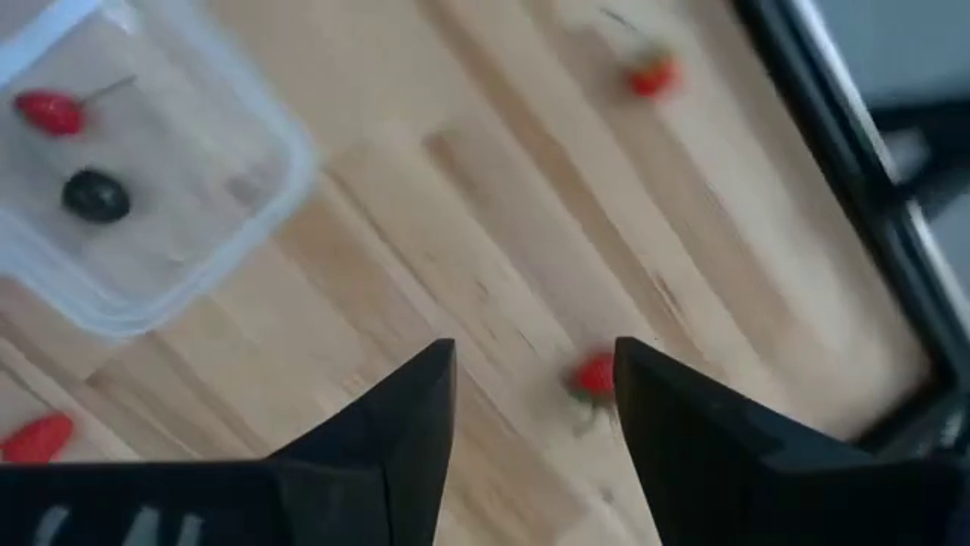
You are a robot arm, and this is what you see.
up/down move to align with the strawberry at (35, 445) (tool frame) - Down: 0.11 m
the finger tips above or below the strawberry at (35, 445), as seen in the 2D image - Above
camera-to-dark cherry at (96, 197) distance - 0.22 m
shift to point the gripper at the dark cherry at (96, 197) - Left: 0.19 m, then up: 0.01 m
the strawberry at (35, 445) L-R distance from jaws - Left: 0.24 m
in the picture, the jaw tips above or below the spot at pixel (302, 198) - Below
